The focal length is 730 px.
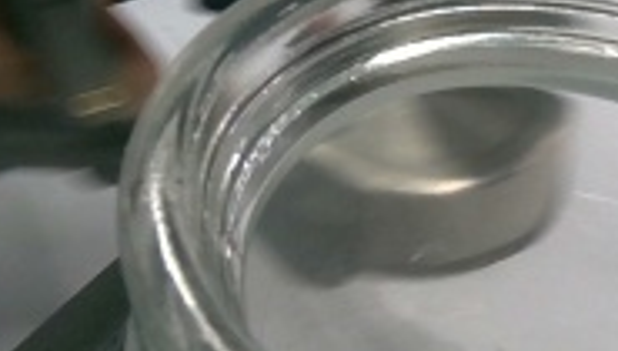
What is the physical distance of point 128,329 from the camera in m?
0.077

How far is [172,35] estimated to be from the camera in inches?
17.23

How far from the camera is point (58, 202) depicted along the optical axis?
33.9cm

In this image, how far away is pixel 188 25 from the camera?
443mm

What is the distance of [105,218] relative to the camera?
32.3 cm

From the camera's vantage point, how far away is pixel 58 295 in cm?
29.4

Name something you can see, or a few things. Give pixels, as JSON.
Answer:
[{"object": "glass jar", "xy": [569, 279]}, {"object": "lid", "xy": [432, 205]}]
